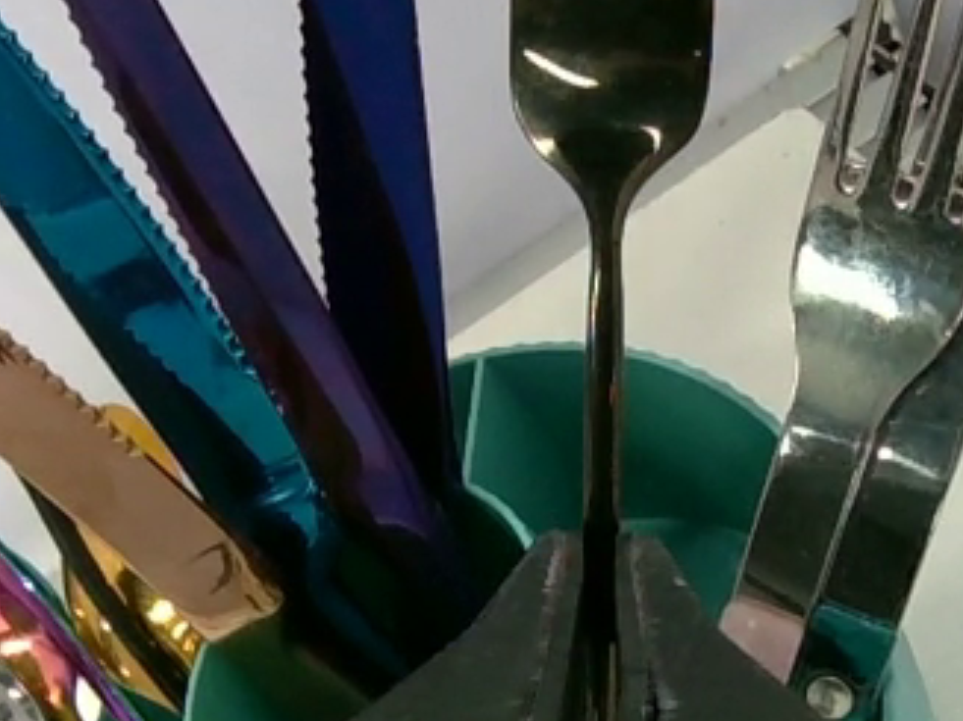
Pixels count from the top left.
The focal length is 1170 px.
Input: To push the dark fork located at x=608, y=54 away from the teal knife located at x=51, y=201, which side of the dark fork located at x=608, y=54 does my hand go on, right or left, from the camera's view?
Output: Left
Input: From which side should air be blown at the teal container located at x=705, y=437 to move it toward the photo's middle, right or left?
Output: Right
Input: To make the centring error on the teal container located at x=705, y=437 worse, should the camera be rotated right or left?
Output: Left
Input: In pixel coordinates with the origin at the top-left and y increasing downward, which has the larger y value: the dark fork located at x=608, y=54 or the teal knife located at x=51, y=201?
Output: The teal knife
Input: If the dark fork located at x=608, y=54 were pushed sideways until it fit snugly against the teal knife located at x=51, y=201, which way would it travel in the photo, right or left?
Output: Left
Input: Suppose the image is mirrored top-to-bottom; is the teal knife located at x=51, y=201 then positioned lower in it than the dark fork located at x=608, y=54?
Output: No
